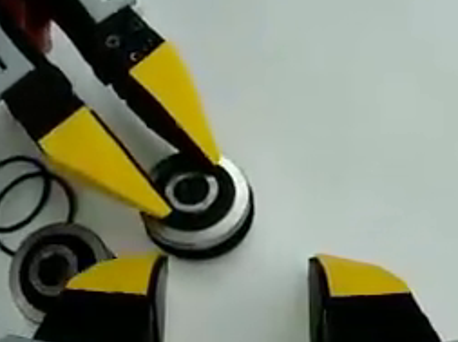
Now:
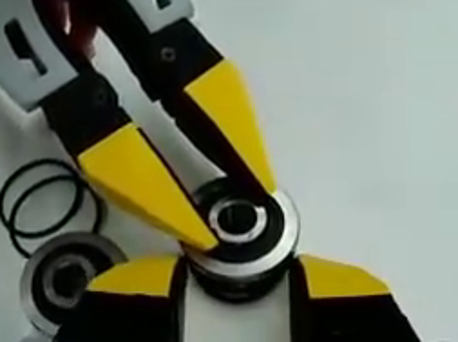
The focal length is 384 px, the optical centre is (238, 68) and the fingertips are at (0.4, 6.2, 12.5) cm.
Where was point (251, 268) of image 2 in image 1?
[207, 234]
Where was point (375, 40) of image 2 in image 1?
[326, 15]
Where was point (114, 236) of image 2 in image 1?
[87, 220]
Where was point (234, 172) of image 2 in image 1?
[184, 147]
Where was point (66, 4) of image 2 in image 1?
[21, 2]
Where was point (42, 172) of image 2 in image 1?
[15, 170]
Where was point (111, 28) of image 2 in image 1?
[63, 21]
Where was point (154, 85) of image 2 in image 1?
[105, 71]
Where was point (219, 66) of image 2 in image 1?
[161, 48]
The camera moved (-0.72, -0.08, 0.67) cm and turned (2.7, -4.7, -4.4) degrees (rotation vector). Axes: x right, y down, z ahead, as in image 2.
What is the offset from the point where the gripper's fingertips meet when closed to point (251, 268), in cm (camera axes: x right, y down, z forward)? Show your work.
In image 1: (207, 234)
Lens distortion: too large to triangulate
Depth by eye: about 10.7 cm
Right of the camera: about 0.4 cm
Down from the camera: about 6.2 cm
Offset = (right, down, depth) - fingertips = (0.4, 6.2, 10.7) - (0.4, 6.2, 12.5) = (0.0, 0.0, -1.8) cm
Is that point where the fingertips would close? yes
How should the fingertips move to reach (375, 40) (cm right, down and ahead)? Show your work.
In image 1: (326, 15)
Lens distortion: too large to triangulate
Depth by eye: about 23.7 cm
Right of the camera: about 8.9 cm
Down from the camera: about -1.8 cm
Offset = (right, down, depth) - fingertips = (8.9, -1.8, 23.7) - (0.4, 6.2, 12.5) = (8.5, -8.0, 11.2) cm
Is that point where the fingertips would close? no
